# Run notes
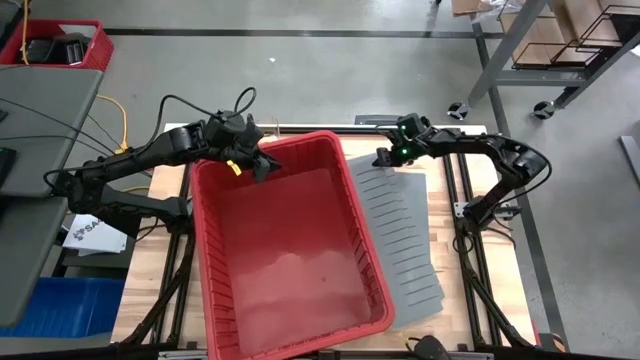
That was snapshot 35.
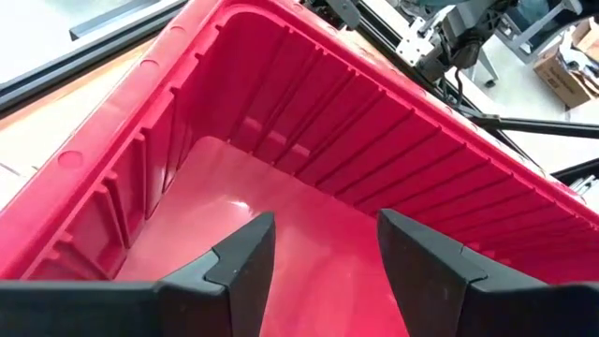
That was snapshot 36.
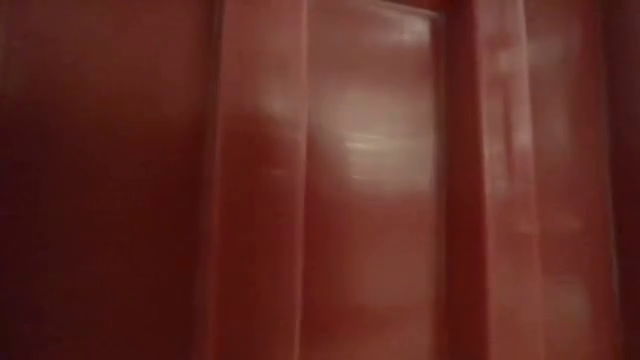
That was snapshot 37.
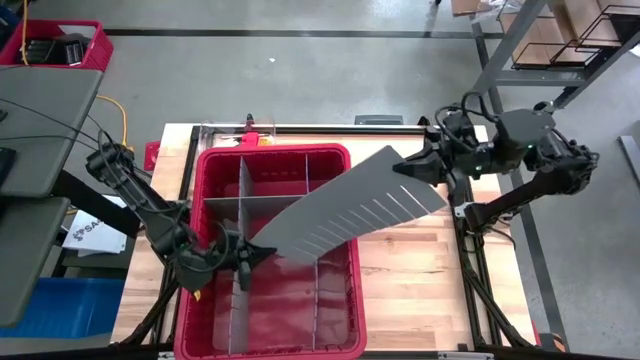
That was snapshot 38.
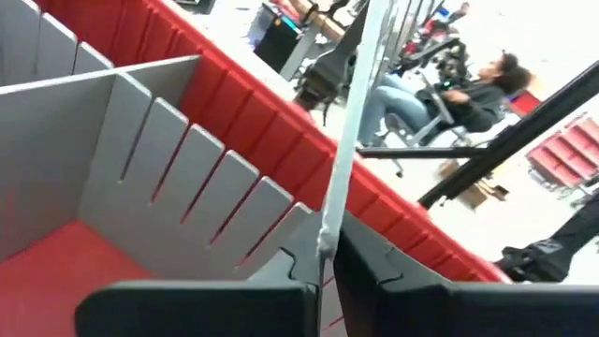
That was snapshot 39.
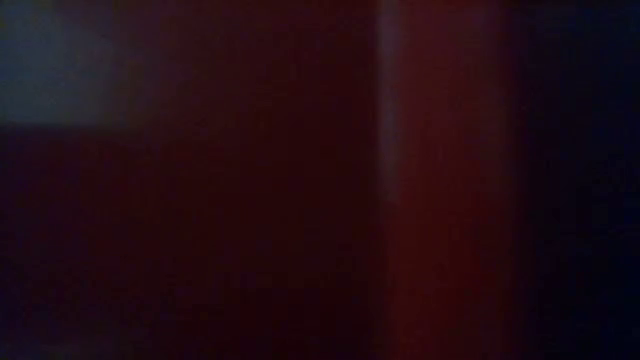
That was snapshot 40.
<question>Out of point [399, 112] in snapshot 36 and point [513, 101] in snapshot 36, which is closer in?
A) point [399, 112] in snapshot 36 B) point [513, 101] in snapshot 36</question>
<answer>A) point [399, 112] in snapshot 36</answer>
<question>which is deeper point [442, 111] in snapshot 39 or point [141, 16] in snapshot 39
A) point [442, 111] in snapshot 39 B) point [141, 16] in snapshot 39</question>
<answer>A) point [442, 111] in snapshot 39</answer>
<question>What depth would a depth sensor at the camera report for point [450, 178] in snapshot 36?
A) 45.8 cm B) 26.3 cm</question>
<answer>B) 26.3 cm</answer>
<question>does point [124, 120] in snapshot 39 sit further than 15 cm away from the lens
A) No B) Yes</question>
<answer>B) Yes</answer>
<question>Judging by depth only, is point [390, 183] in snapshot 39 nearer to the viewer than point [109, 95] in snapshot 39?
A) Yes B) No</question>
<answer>B) No</answer>
